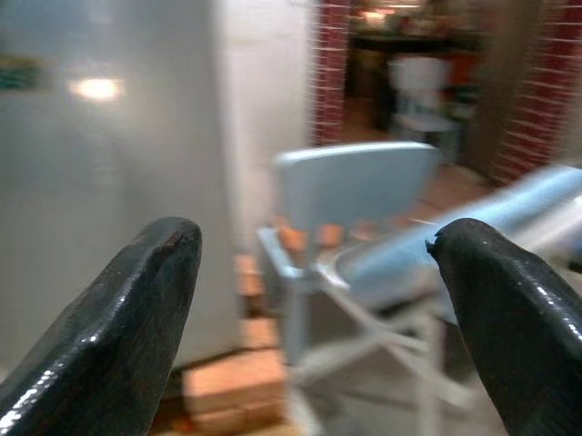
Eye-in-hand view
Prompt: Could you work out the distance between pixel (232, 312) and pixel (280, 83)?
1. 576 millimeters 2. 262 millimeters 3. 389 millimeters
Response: 1

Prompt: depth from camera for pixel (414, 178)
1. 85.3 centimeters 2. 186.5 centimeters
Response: 1

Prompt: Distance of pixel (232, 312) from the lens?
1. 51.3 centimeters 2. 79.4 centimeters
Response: 2

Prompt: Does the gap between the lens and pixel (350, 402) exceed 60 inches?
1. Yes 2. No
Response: 2

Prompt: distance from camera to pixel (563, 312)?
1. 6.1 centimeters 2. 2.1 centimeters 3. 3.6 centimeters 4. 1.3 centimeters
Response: 1

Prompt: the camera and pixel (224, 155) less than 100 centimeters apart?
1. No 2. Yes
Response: 2

